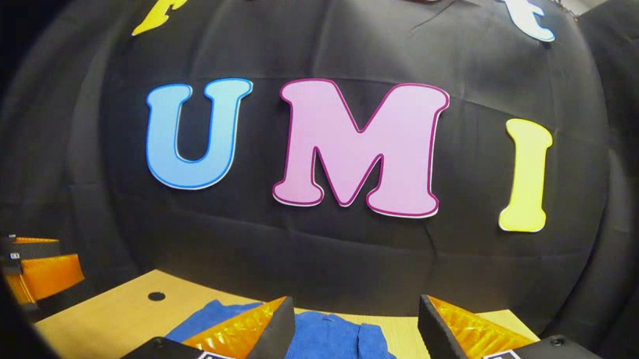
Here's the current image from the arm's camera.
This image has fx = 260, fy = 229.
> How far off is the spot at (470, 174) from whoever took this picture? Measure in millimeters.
460
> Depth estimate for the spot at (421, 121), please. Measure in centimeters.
46.5
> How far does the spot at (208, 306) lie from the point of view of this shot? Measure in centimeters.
50.9
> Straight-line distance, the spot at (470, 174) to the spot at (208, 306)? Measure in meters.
0.716
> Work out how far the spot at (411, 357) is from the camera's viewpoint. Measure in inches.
13.9
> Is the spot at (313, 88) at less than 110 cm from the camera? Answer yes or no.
Yes.
